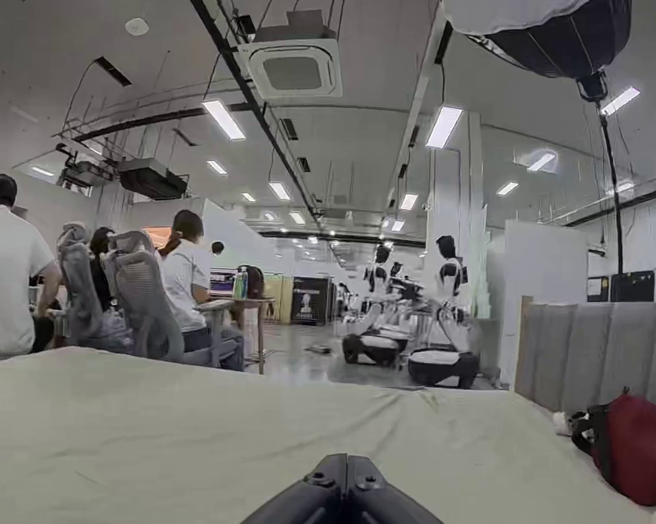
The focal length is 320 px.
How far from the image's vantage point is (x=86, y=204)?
6.394 metres

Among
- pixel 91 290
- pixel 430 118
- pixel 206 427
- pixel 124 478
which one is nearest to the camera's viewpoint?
pixel 124 478

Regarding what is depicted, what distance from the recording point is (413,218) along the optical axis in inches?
312.87

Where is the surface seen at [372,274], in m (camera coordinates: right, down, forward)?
(0.555, 0.147, 3.919)

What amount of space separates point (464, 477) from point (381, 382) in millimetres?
2707

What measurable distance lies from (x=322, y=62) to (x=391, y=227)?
215.83 inches

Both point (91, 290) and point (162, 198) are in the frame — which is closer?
point (91, 290)

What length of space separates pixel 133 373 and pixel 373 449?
33.76 inches

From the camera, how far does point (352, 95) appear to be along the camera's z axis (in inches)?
237.82

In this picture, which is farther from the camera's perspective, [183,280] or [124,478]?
[183,280]

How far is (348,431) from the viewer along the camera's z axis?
2.075 ft

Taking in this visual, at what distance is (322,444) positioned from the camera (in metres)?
0.554

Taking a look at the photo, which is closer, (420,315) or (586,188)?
(420,315)

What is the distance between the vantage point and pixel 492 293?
3.320 metres

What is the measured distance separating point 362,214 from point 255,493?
8528 mm

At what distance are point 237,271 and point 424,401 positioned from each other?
1745mm

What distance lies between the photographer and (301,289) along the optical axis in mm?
7855

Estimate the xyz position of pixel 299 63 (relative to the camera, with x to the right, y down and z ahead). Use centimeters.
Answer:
(-33.2, -216.8, 304.8)

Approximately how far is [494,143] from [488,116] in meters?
0.737

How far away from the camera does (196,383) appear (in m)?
0.897

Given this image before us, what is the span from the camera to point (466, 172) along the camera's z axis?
19.745ft

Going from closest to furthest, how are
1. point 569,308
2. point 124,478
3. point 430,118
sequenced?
1. point 124,478
2. point 569,308
3. point 430,118

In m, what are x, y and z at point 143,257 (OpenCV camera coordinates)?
(-0.845, -0.050, 1.309)
